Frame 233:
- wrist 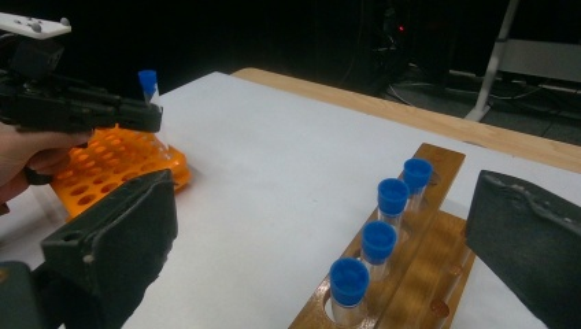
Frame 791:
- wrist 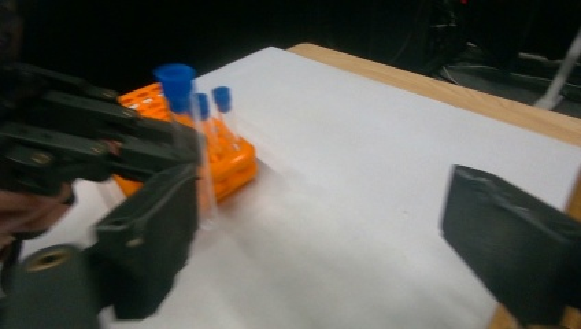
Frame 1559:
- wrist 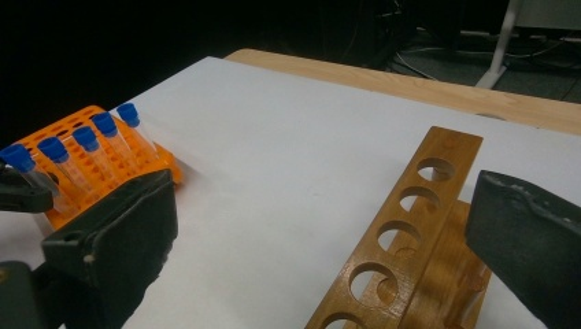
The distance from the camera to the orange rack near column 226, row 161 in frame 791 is 0.29 m.
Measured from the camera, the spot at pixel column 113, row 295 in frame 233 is 0.06 m away.
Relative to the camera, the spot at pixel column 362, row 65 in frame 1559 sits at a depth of 1.63 m.
